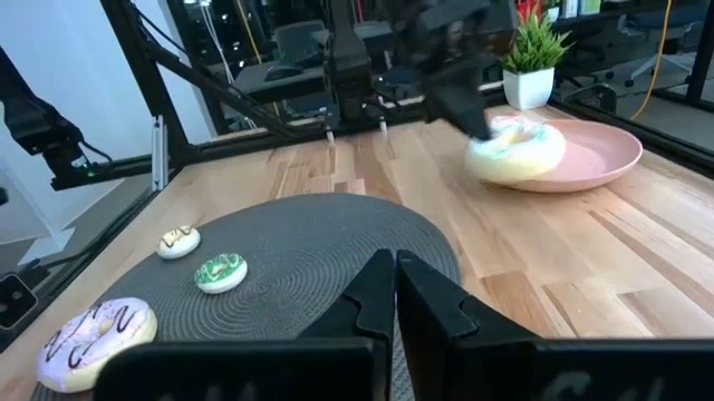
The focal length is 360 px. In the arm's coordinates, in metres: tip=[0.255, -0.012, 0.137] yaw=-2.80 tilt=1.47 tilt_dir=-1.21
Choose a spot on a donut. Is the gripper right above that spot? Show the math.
Donut: at (221, 273)
Going straight down, the gripper lands: below the image
Error right in the image ≈ -0.182 m
Error up in the image ≈ 0.203 m
Image right, in the arm's axes = (cos(yaw), sin(yaw)) = (cos(-2.80), sin(-2.80)) = (-0.942, -0.335)
Image up, in the arm's axes = (-sin(yaw), cos(yaw)) = (0.335, -0.942)
Move = error right × image right + error up × image up = -0.182 × (-0.942, -0.335) + 0.203 × (0.335, -0.942) = (0.239, -0.130) m
Goal = tip + move = (0.255, -0.012) + (0.239, -0.130) = (0.494, -0.142) m
Distance to move = √(0.239² + (-0.130)²) = 0.272 m
Lined up (within 0.02 m)? 0.272 ≥ 0.02, so no
